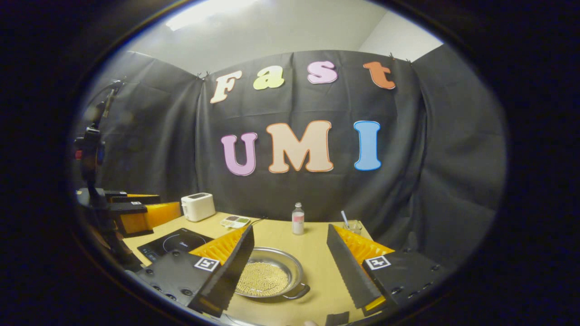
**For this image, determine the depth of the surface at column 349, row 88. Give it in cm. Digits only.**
72.4

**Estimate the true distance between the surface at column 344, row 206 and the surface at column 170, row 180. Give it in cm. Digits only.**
113.9

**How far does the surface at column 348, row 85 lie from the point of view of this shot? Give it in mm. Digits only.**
723

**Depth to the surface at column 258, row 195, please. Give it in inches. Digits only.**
35.4

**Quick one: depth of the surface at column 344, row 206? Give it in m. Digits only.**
0.807

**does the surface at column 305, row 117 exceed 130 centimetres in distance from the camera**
No.

